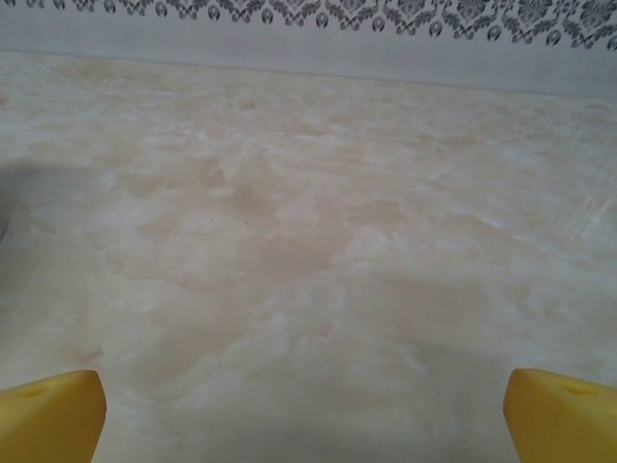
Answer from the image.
From the camera, how far is the spot at [498, 280]? A rough figure will do.
=> 22 cm
Can you tell how far the spot at [446, 123] is from the camera? A rough figure will do.
=> 36 cm
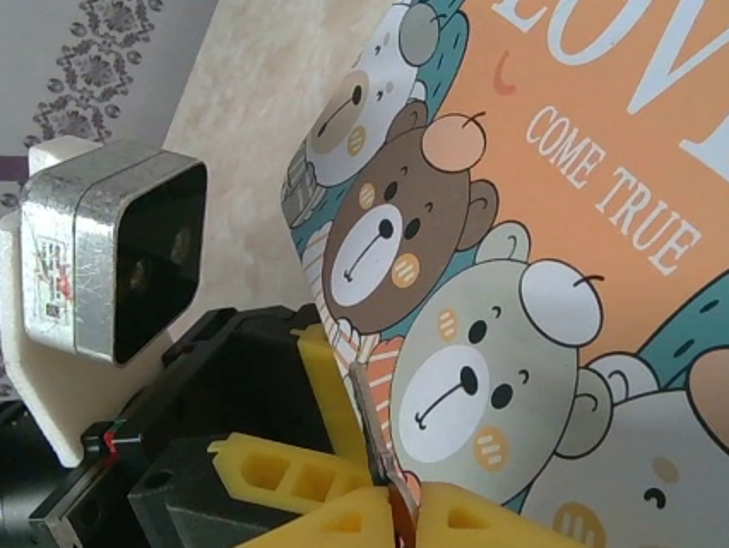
From the camera, how far is the spot at [717, 471]? A rough figure will do.
=> 8 cm
Can you tell how far the spot at [98, 105] is from the camera? A rough figure will do.
=> 69 cm
